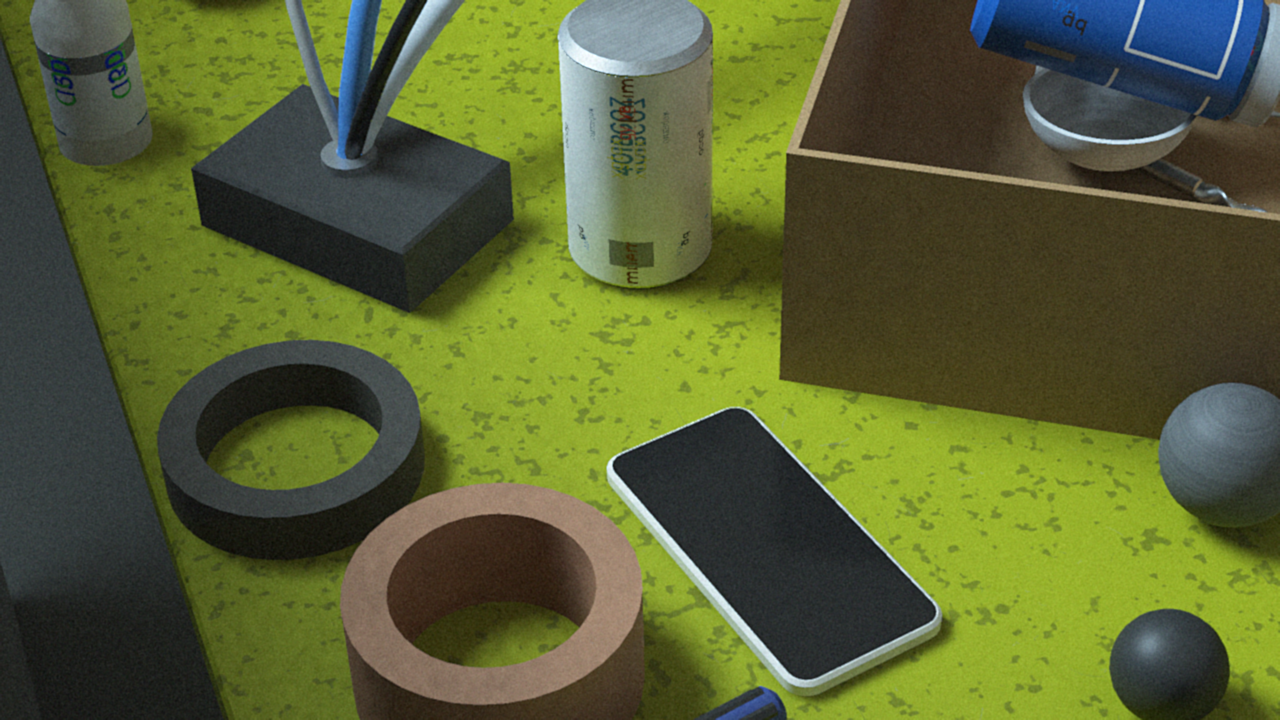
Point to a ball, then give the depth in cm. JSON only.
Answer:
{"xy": [1169, 666], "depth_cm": 79.1}

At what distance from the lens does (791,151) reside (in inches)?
34.94

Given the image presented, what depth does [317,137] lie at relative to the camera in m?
1.044

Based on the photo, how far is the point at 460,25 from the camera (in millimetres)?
1183

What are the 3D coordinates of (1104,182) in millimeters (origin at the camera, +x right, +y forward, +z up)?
(220, 1063, 84)

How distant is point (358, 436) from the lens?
0.943 m

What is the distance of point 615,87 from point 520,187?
146mm

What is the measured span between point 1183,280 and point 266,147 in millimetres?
423

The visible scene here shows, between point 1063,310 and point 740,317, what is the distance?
158 millimetres

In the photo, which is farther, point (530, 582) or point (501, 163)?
point (501, 163)

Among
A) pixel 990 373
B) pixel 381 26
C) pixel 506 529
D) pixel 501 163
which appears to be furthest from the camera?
pixel 381 26

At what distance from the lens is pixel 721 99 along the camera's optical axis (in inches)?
44.35

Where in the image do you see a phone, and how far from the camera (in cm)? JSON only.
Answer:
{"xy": [774, 551], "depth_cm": 87.7}

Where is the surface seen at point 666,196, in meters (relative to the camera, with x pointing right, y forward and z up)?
(0.012, 0.978, 0.071)

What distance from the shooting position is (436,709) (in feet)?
2.544

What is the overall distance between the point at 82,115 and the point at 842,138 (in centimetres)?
36.4

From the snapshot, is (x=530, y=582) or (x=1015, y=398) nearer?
(x=530, y=582)

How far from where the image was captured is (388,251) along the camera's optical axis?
38.72 inches

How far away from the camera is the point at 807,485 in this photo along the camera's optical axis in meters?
0.905
